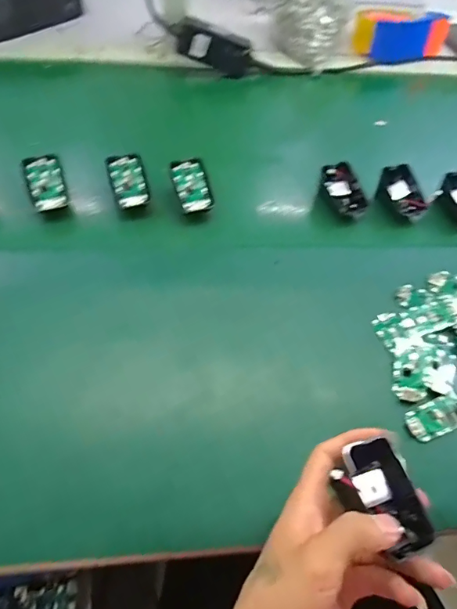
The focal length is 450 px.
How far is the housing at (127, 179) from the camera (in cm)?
52.6
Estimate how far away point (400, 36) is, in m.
0.77
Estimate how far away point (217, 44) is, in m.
0.68
